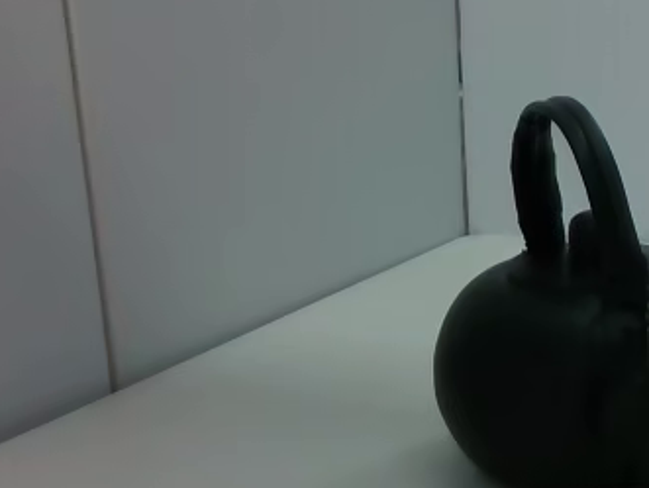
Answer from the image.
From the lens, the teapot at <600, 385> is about 421 mm away.
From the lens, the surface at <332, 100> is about 793 mm away.
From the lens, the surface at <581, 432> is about 429 mm away.
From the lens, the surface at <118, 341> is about 650 mm away.
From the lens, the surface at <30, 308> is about 598 mm away.
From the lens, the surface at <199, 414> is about 603 mm away.
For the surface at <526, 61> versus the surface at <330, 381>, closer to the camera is the surface at <330, 381>.
